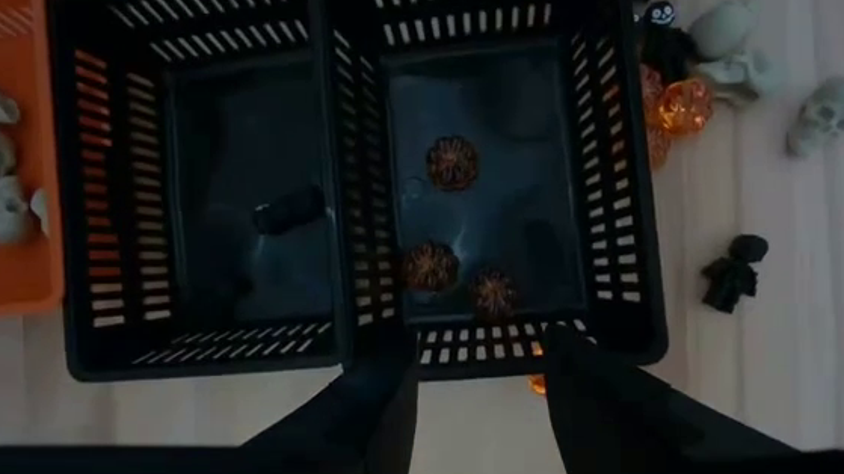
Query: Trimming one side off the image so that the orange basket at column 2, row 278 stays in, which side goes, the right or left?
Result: right
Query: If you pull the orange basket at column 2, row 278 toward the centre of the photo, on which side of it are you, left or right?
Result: right
